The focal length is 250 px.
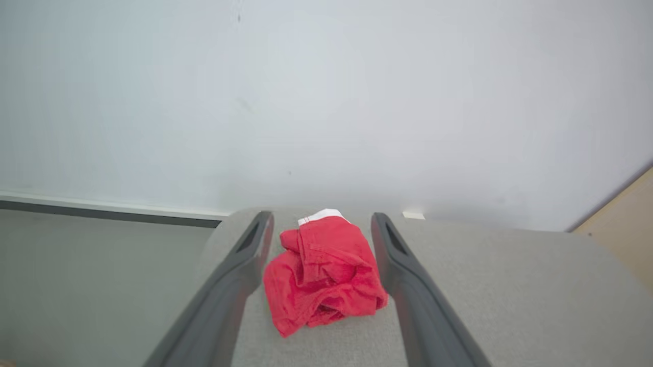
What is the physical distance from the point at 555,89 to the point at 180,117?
2.764 feet

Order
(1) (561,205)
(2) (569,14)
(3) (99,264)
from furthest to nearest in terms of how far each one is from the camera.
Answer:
(1) (561,205) > (3) (99,264) > (2) (569,14)

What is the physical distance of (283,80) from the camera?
512 millimetres

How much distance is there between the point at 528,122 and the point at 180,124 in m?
0.822

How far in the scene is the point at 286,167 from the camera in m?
0.658

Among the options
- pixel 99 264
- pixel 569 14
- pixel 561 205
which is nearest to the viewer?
pixel 569 14

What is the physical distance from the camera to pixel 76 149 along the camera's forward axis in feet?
1.948

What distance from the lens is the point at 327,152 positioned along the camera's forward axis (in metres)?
0.630

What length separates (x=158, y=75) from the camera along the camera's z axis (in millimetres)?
494

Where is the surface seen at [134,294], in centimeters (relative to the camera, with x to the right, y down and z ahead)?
(-48.8, 23.2, 62.4)

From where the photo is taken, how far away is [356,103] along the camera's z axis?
1.802 feet

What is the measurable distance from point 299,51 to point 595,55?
2.010ft

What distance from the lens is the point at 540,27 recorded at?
447 millimetres

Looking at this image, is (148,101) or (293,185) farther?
(293,185)

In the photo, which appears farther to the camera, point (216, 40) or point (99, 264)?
point (99, 264)

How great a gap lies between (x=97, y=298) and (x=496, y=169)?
42.87 inches

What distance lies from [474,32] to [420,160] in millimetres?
290

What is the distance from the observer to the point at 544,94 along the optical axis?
0.535m

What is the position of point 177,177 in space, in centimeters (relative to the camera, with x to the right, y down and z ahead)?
(-39.5, -7.1, 66.4)

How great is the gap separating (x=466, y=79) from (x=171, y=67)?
60.6 cm

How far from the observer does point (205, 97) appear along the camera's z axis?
1.735 feet

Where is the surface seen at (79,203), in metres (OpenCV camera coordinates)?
(-0.712, -0.001, 0.699)

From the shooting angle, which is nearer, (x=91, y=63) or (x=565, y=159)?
(x=91, y=63)
